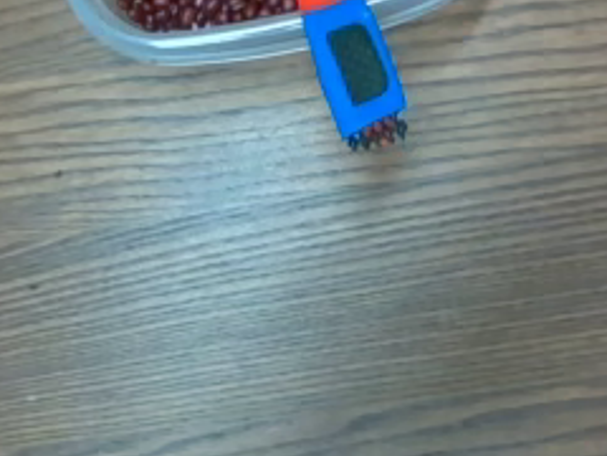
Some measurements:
Query: What's the camera depth reading for pixel [314, 297]? Say it as you would aloud.
Result: Thirty-five centimetres
Query: Work out how far pixel [575, 110] is from the camera's viewpoint. Say it as you would aloud.
Result: Thirty-four centimetres
Query: Which is nearer in depth, pixel [385, 122] or pixel [600, 191]?
Result: Pixel [385, 122]
Query: Pixel [347, 277] is how far from the camera? Say it as you would aloud.
Result: Thirty-five centimetres
Query: Give the depth of pixel [504, 150] relative to the camera. Say it as you would aloud.
Result: Thirty-five centimetres
